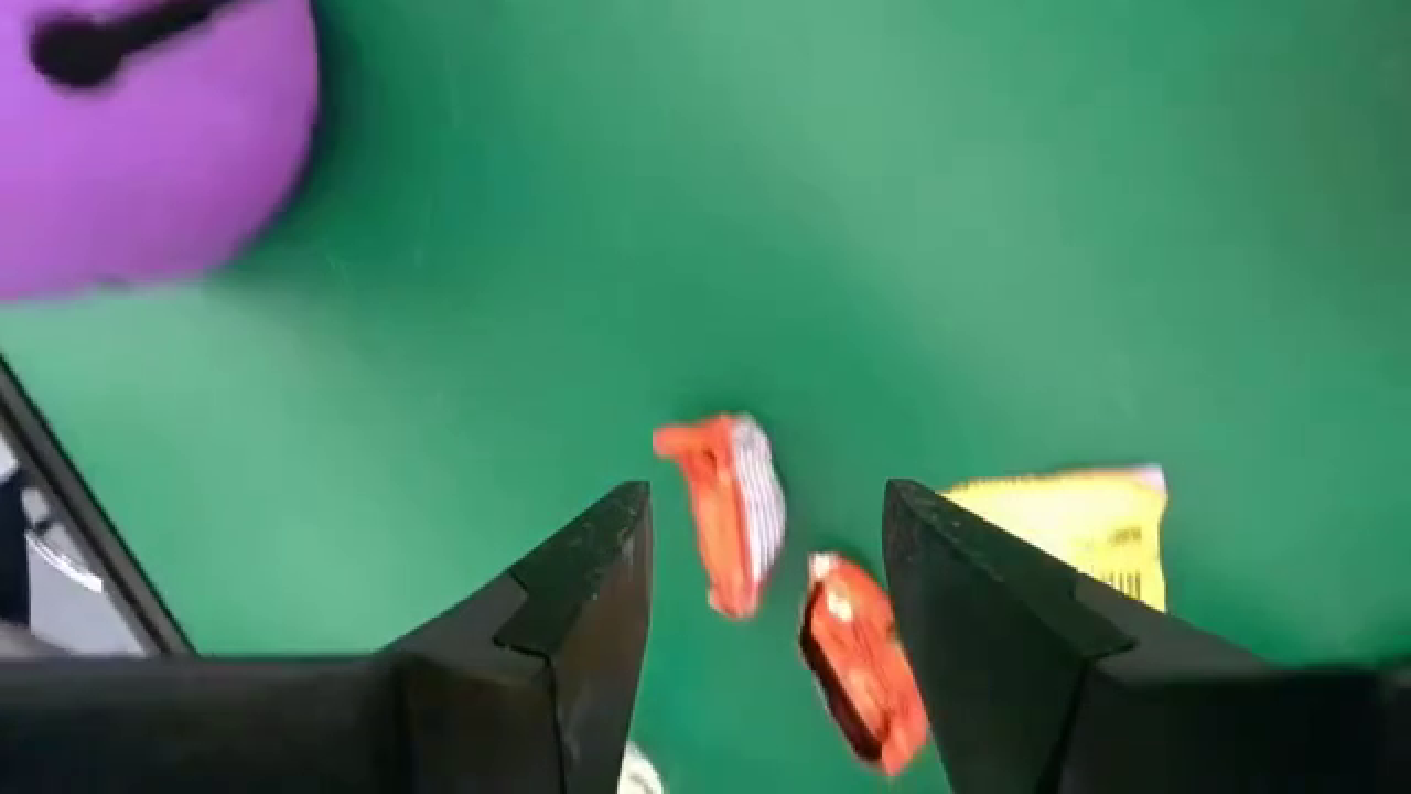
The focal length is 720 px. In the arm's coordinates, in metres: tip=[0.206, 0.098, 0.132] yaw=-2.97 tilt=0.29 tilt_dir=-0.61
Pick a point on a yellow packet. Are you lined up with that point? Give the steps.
Yellow packet: pixel (1085, 514)
Going straight down, the gripper lands at: (818, 385)
Offset right in the picture: about 0.086 m
Offset up in the picture: about -0.038 m
Picture right, in the arm's axes = (cos(yaw), sin(yaw)) = (cos(-2.97), sin(-2.97)) = (-0.985, -0.171)
Picture up, in the arm's axes = (-sin(yaw), cos(yaw)) = (0.171, -0.985)
Move = offset right * picture right + offset up * picture up = 0.086 * (-0.985, -0.171) + (-0.038) * (0.171, -0.985) = (-0.091, 0.023) m
Target = tip + move = (0.206, 0.098) + (-0.091, 0.023) = (0.115, 0.121) m
Distance to move = sqrt((-0.091)^2 + 0.023^2) = 0.094 m
Lined up (within 0.02 m)? 0.094 >= 0.02, so no
